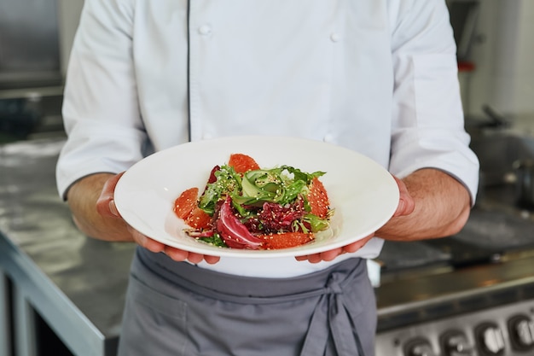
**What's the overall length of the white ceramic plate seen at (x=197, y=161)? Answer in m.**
0.293 m

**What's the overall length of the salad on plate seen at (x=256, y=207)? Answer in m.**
0.159 m

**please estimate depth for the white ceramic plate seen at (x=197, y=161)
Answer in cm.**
125.6 cm

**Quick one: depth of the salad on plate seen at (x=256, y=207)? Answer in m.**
1.191 m

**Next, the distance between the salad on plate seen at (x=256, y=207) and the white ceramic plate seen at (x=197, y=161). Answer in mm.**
103 mm

